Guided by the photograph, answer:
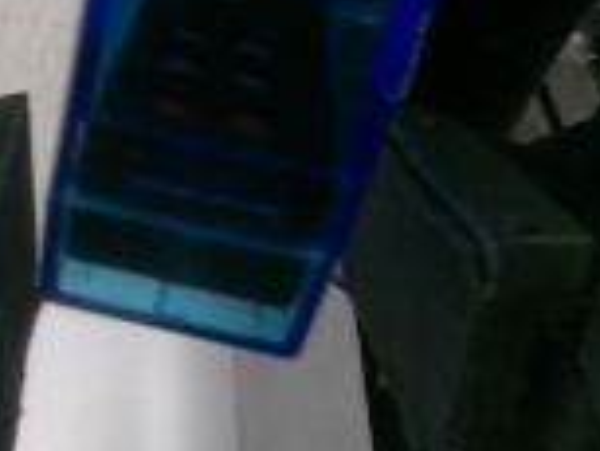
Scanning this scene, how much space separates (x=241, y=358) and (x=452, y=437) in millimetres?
135

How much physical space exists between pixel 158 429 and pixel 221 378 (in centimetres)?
2.2

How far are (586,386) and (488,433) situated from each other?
12 mm

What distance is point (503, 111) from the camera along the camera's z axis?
49.6 cm

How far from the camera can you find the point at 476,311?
0.281 ft

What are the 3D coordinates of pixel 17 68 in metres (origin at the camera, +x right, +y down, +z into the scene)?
(-0.087, -0.049, 0.253)

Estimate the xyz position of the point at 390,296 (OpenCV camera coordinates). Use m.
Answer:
(0.010, 0.008, 0.104)

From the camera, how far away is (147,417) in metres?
0.202

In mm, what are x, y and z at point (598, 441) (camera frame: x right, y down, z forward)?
(26, 19, 81)

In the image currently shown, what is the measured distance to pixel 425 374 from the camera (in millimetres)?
95

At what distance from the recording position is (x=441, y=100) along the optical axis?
48.0 centimetres

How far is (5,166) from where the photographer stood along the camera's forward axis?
0.298 feet

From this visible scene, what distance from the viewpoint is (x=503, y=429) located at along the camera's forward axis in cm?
9.1

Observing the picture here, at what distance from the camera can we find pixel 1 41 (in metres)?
0.257

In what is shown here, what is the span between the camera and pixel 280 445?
210 mm
